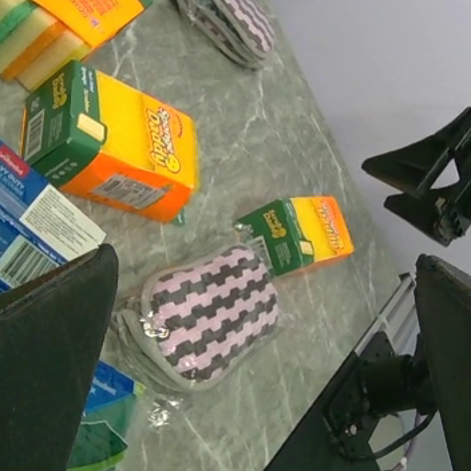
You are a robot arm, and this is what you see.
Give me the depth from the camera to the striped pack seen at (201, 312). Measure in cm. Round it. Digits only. 40
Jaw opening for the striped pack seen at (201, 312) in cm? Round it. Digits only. 9
